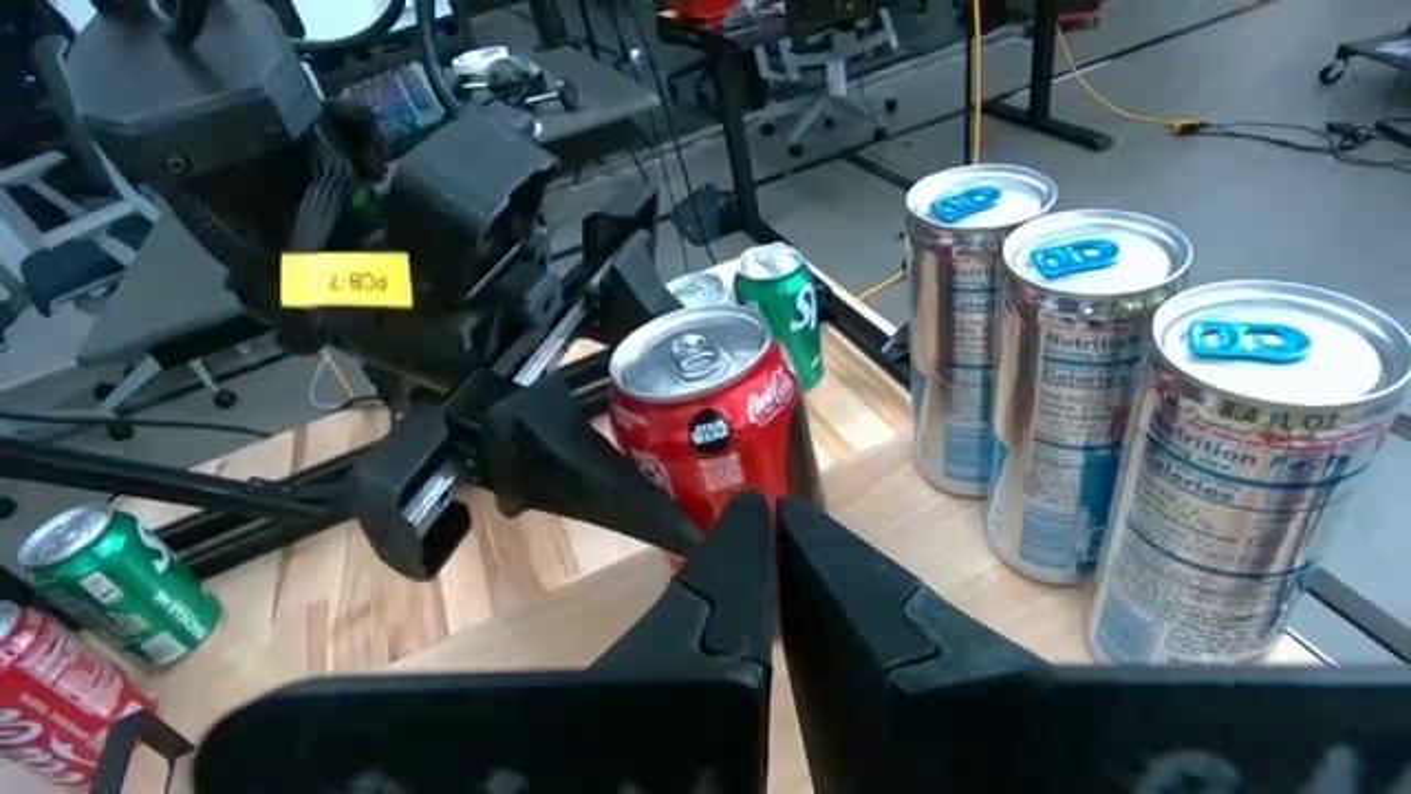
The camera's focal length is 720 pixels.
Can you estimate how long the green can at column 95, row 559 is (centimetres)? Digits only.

12.8

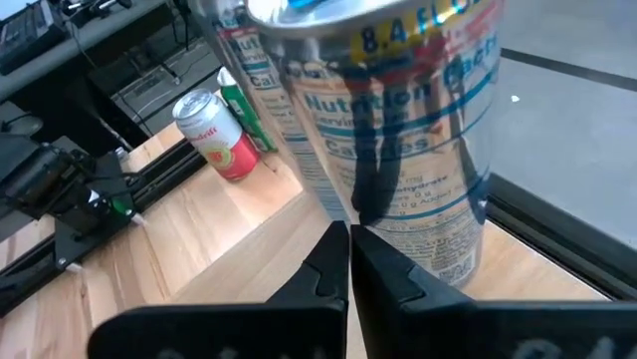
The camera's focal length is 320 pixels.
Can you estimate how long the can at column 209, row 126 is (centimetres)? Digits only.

13.3

